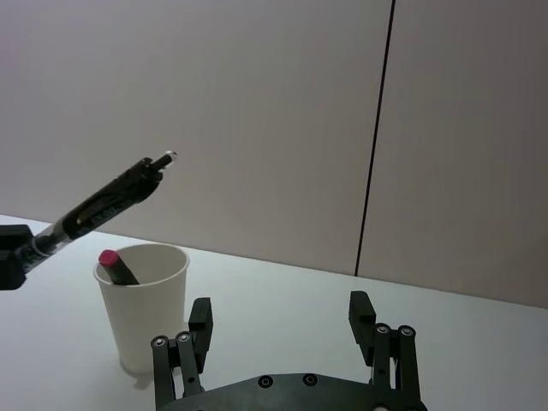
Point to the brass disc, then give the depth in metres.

I can't see the brass disc here.

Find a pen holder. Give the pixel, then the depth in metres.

(145, 304), 0.30 metres

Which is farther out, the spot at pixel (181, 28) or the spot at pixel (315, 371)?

The spot at pixel (181, 28).

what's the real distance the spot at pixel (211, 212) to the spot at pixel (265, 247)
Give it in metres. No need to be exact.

0.11 metres.

